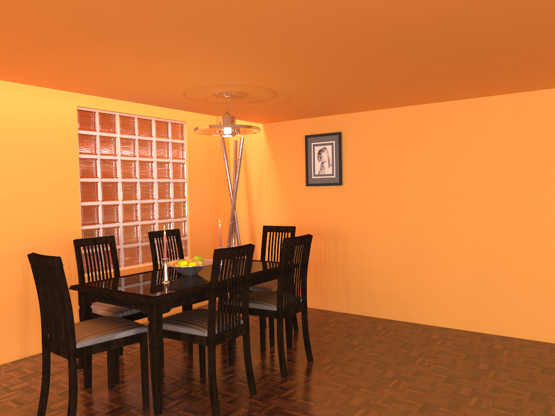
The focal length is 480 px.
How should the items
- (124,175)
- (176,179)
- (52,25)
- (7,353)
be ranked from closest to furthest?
1. (52,25)
2. (7,353)
3. (124,175)
4. (176,179)

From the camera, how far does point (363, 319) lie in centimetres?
394

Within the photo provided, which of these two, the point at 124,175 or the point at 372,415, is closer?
the point at 372,415

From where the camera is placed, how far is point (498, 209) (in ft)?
11.2

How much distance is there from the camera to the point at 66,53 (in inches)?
85.9

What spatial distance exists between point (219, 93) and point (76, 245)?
1314 millimetres

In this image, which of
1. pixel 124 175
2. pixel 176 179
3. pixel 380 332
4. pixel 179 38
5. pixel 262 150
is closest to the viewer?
pixel 179 38

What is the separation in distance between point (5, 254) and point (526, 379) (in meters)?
3.21

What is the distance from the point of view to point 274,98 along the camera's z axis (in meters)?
3.35

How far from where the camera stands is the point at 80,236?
351cm

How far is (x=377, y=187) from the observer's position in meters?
3.95

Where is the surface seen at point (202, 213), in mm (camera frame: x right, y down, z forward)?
(-709, 54, 4539)

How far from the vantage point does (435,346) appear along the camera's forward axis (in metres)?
3.23

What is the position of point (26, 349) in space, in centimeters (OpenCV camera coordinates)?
(-167, 94, 320)

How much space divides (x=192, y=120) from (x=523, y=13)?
10.3 ft

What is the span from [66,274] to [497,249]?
10.1 feet

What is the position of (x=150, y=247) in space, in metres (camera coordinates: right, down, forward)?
(-0.90, 0.28, 3.42)

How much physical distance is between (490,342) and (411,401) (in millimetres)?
1182

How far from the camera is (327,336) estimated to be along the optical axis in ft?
11.6

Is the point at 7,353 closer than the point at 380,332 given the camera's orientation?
Yes

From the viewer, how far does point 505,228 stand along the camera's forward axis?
11.2 feet

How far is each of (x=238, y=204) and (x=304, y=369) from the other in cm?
225
